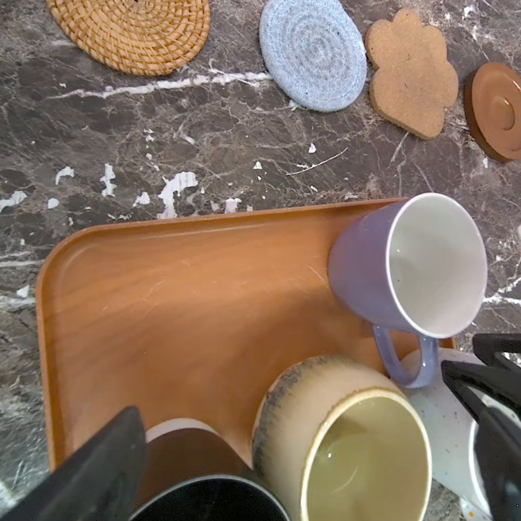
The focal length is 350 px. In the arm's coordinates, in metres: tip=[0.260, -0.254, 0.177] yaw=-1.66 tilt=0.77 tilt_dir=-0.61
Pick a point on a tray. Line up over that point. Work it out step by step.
Tray: at (182, 308)
Spot straight below the gripper: (197, 349)
Error right in the image ≈ -0.011 m
Error up in the image ≈ 0.025 m
Image right, in the arm's axes = (cos(yaw), sin(yaw)) = (cos(-1.66), sin(-1.66)) = (-0.089, -0.996)
Image up, in the arm's axes = (-sin(yaw), cos(yaw)) = (0.996, -0.089)
Move = error right × image right + error up × image up = -0.011 × (-0.089, -0.996) + 0.025 × (0.996, -0.089) = (0.026, 0.009) m
New position = tip + move = (0.260, -0.254) + (0.026, 0.009) = (0.286, -0.245) m
Length of the move = √(0.026² + 0.009²) = 0.028 m
Lined up before moving (within 0.02 m)? 0.028 ≥ 0.02, so no
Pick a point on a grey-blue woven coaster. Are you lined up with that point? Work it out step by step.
Grey-blue woven coaster: at (311, 38)
Spot straight below the gripper: (197, 349)
Error right in the image ≈ 0.082 m
Error up in the image ≈ 0.241 m
Image right, in the arm's axes = (cos(yaw), sin(yaw)) = (cos(-1.66), sin(-1.66)) = (-0.089, -0.996)
Image up, in the arm's axes = (-sin(yaw), cos(yaw)) = (0.996, -0.089)
Move = error right × image right + error up × image up = 0.082 × (-0.089, -0.996) + 0.241 × (0.996, -0.089) = (0.233, -0.103) m
New position = tip + move = (0.260, -0.254) + (0.233, -0.103) = (0.493, -0.357) m
Length of the move = √(0.233² + (-0.103)²) = 0.255 m
Lined up (within 0.02 m)? 0.255 ≥ 0.02, so no
